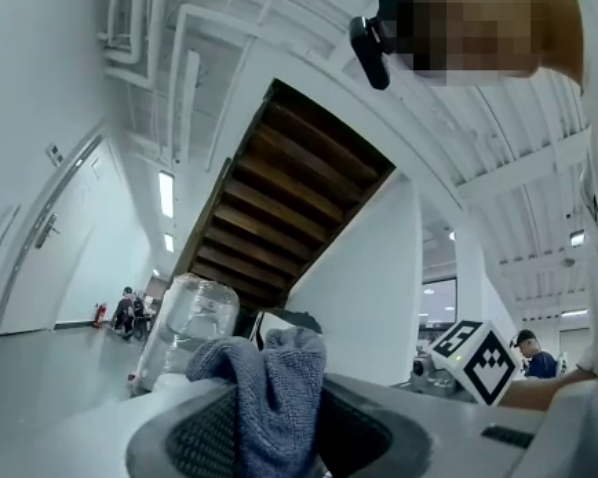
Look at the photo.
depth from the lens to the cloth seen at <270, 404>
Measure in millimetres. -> 65
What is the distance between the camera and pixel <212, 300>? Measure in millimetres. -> 1334
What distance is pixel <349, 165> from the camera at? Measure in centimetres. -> 187.8
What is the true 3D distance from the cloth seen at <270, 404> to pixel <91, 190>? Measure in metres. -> 2.698
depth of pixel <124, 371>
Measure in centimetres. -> 141.3
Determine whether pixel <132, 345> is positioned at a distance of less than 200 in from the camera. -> yep
